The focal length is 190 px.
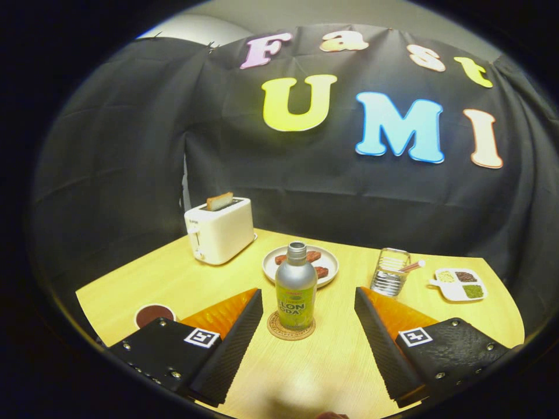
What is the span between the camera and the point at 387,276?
33.0 centimetres

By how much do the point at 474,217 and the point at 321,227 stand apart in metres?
0.597

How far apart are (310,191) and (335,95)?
0.444m

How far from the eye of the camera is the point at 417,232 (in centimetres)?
52.8

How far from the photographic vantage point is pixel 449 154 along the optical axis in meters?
0.416

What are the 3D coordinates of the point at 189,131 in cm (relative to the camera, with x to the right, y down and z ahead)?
(-58.3, -55.7, 100.9)

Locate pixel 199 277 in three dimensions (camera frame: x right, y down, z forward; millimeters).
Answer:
(-222, 204, 451)

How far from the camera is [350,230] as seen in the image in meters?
0.659

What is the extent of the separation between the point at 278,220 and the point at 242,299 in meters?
0.690

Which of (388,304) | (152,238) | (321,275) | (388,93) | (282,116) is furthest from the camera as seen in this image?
(152,238)

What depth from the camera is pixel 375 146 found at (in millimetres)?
550

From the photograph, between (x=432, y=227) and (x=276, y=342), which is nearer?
(x=276, y=342)

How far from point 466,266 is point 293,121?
2.829 ft

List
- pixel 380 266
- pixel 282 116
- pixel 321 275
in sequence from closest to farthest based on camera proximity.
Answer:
pixel 380 266
pixel 321 275
pixel 282 116

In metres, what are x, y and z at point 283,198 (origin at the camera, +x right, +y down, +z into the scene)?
(0.015, -0.050, 0.776)

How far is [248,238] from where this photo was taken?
632 mm

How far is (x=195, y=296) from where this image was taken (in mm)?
379

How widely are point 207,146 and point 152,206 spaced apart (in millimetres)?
484

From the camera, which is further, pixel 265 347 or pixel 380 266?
pixel 380 266

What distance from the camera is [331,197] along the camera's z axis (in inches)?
26.47

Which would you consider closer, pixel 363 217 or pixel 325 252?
pixel 325 252

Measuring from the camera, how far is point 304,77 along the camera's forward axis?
60.3 cm

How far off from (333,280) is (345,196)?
355 millimetres
